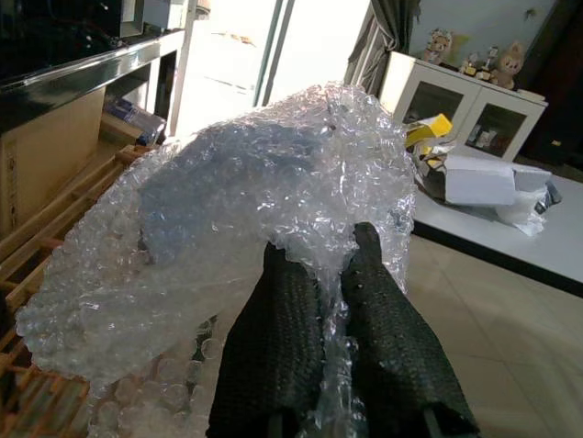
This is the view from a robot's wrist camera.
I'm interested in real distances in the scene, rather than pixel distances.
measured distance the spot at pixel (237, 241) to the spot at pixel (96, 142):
0.980 meters
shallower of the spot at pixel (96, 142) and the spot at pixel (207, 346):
The spot at pixel (207, 346)
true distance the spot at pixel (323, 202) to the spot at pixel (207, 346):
0.059 meters
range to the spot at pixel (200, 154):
0.112 meters
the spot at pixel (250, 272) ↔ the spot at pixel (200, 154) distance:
0.039 meters
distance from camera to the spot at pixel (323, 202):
0.095 meters
